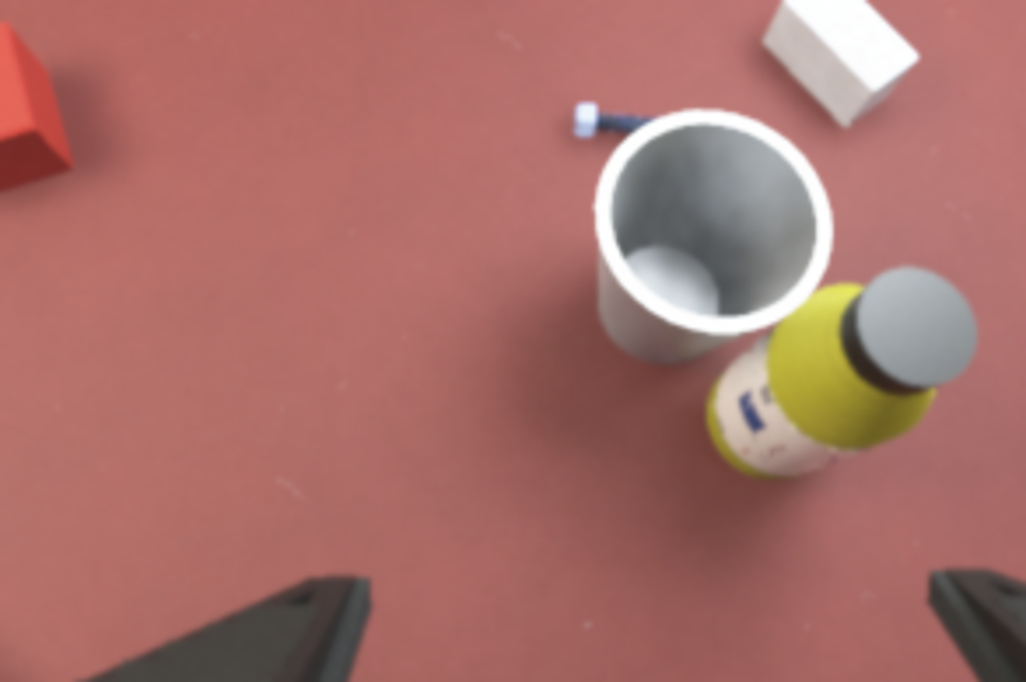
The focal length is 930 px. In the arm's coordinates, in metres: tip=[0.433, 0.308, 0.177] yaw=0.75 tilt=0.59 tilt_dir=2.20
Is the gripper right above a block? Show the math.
Block: pixel (838, 47)
Spot straight below the gripper: (536, 590)
Error right in the image ~ 0.118 m
Error up in the image ~ 0.200 m
Image right, in the arm's axes = (cos(yaw), sin(yaw)) = (cos(0.75), sin(0.75)) = (0.732, 0.682)
Image up, in the arm's axes = (-sin(yaw), cos(yaw)) = (-0.682, 0.732)
Move = error right * image right + error up * image up = 0.118 * (0.732, 0.682) + 0.200 * (-0.682, 0.732) = (-0.050, 0.227) m
New position = tip + move = (0.433, 0.308) + (-0.050, 0.227) = (0.383, 0.535) m
Length of the move = sqrt((-0.050)**2 + 0.227**2) = 0.232 m
Lined up (within 0.02 m)? 0.232 >= 0.02, so no
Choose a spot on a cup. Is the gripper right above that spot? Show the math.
Cup: pixel (705, 236)
Spot straight below the gripper: (536, 590)
Error right in the image ~ 0.062 m
Error up in the image ~ 0.122 m
Image right, in the arm's axes = (cos(yaw), sin(yaw)) = (cos(0.75), sin(0.75)) = (0.732, 0.682)
Image up, in the arm's axes = (-sin(yaw), cos(yaw)) = (-0.682, 0.732)
Move = error right * image right + error up * image up = 0.062 * (0.732, 0.682) + 0.122 * (-0.682, 0.732) = (-0.038, 0.132) m
New position = tip + move = (0.433, 0.308) + (-0.038, 0.132) = (0.395, 0.440) m
Length of the move = sqrt((-0.038)**2 + 0.132**2) = 0.137 m
Lined up (within 0.02 m)? 0.137 >= 0.02, so no
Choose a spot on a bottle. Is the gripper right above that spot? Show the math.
Bottle: pixel (842, 372)
Spot straight below the gripper: (536, 590)
Error right in the image ~ 0.073 m
Error up in the image ~ 0.052 m
Image right, in the arm's axes = (cos(yaw), sin(yaw)) = (cos(0.75), sin(0.75)) = (0.732, 0.682)
Image up, in the arm's axes = (-sin(yaw), cos(yaw)) = (-0.682, 0.732)
Move = error right * image right + error up * image up = 0.073 * (0.732, 0.682) + 0.052 * (-0.682, 0.732) = (0.018, 0.088) m
New position = tip + move = (0.433, 0.308) + (0.018, 0.088) = (0.451, 0.396) m
Length of the move = sqrt(0.018**2 + 0.088**2) = 0.090 m
Lined up (within 0.02 m)? 0.090 >= 0.02, so no
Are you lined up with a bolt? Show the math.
Bolt: pixel (611, 124)
Spot straight below the gripper: (536, 590)
Error right in the image ~ 0.030 m
Error up in the image ~ 0.176 m
Image right, in the arm's axes = (cos(yaw), sin(yaw)) = (cos(0.75), sin(0.75)) = (0.732, 0.682)
Image up, in the arm's axes = (-sin(yaw), cos(yaw)) = (-0.682, 0.732)
Move = error right * image right + error up * image up = 0.030 * (0.732, 0.682) + 0.176 * (-0.682, 0.732) = (-0.098, 0.149) m
New position = tip + move = (0.433, 0.308) + (-0.098, 0.149) = (0.335, 0.457) m
Length of the move = sqrt((-0.098)**2 + 0.149**2) = 0.178 m
Lined up (within 0.02 m)? 0.178 >= 0.02, so no
